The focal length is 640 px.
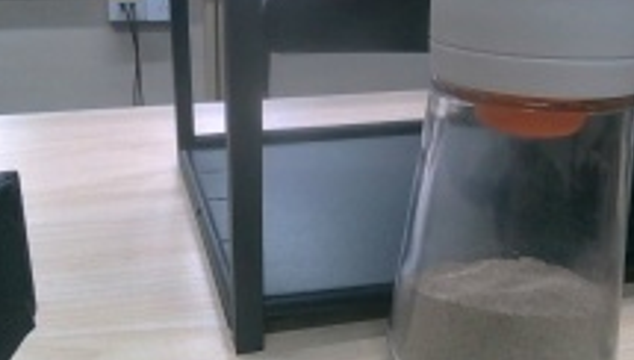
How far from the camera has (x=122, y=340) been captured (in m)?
0.252

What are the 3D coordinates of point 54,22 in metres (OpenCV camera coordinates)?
(-0.650, -0.390, 1.523)

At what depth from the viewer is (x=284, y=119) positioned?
0.534 m

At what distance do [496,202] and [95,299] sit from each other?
0.185 metres

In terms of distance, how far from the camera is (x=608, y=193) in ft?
0.584

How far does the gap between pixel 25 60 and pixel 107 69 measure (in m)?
0.201

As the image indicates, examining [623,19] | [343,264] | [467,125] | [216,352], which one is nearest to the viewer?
[623,19]

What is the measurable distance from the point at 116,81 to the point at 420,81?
2.857 feet

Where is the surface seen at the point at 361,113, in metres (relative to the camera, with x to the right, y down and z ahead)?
(0.037, -0.057, 0.553)

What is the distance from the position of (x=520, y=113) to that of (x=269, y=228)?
0.181 m

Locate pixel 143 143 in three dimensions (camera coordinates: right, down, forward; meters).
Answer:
(-0.135, -0.029, 0.487)

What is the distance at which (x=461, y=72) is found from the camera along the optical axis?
0.544ft

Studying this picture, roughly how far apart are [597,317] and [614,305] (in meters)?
0.010

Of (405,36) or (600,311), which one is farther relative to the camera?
(405,36)

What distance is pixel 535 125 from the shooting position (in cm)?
16.7

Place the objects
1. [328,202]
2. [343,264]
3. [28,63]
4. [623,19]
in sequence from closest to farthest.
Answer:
[623,19]
[343,264]
[328,202]
[28,63]

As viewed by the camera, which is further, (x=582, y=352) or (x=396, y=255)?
(x=396, y=255)

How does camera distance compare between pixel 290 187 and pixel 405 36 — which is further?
pixel 405 36

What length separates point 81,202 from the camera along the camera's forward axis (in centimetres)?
37.7

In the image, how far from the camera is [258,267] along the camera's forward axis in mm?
239

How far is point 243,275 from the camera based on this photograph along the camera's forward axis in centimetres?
23.9

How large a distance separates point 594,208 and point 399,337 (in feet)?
0.248

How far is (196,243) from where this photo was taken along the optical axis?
0.337 metres
